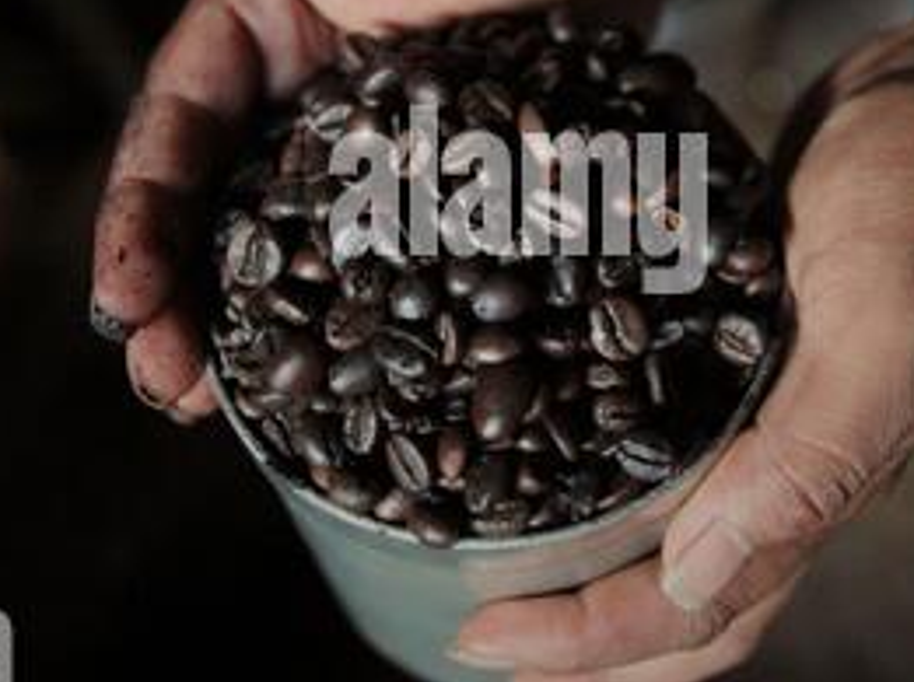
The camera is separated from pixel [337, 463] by 427 mm.
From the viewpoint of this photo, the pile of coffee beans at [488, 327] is 427 mm away.
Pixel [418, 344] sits 428 mm from the camera.
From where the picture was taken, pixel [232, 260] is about 442 mm away.
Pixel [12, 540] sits 635 mm from the camera.
